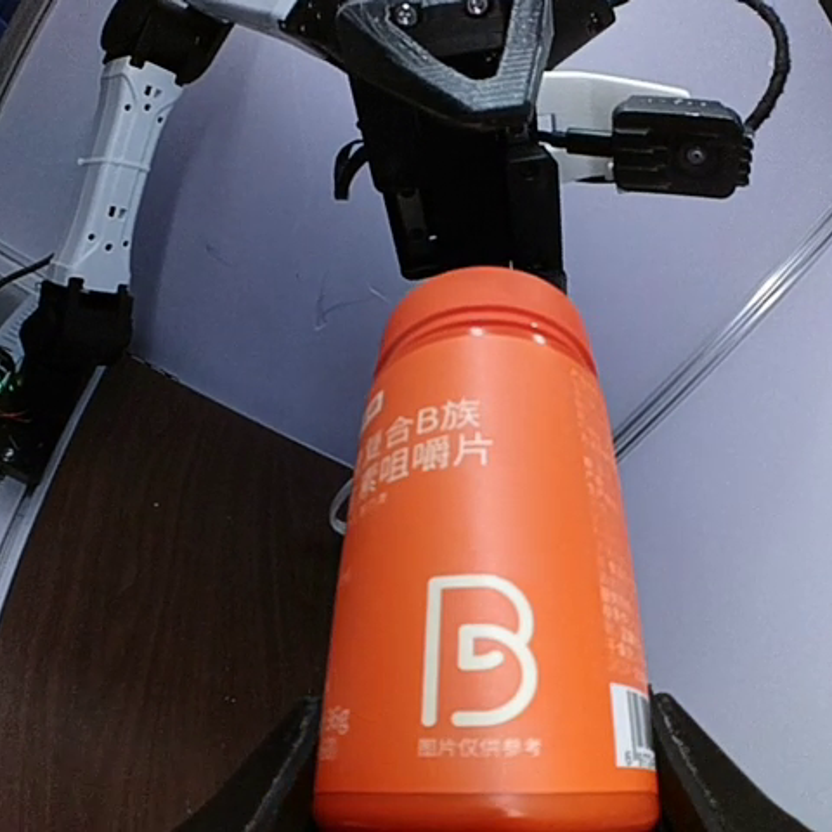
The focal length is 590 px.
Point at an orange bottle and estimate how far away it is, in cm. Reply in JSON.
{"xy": [489, 706], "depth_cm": 6.6}
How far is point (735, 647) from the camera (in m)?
0.672
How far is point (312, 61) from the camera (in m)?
0.537
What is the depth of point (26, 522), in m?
0.375
